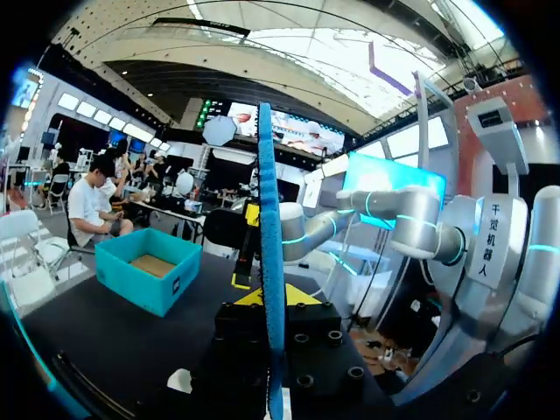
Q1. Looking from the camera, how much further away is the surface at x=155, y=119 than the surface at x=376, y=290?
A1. Just about 13.1 feet.

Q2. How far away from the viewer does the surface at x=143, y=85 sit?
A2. Looks like 14.2 feet.

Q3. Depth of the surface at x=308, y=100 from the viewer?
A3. 15.9 feet.

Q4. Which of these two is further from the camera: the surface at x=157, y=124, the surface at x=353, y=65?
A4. The surface at x=157, y=124, it's more distant.

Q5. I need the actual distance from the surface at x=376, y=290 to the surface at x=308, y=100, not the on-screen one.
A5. 17.5 feet

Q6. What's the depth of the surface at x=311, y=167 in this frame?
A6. Maybe 23.9 feet.

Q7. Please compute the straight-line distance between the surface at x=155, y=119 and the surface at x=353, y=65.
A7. About 24.4 feet, straight-line.

